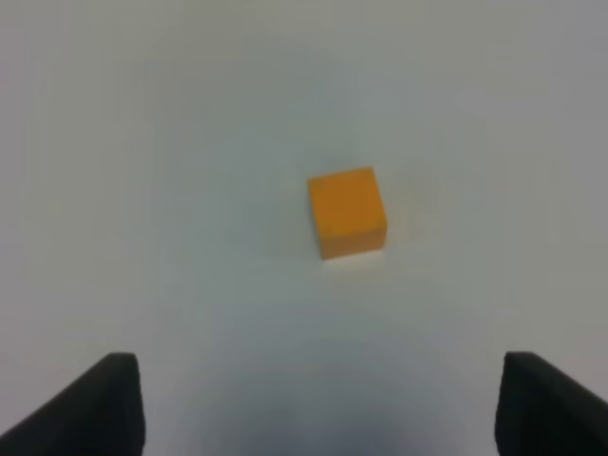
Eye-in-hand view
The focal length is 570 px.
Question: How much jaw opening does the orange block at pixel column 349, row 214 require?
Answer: 3.7 centimetres

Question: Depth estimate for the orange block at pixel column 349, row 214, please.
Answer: 30.8 centimetres

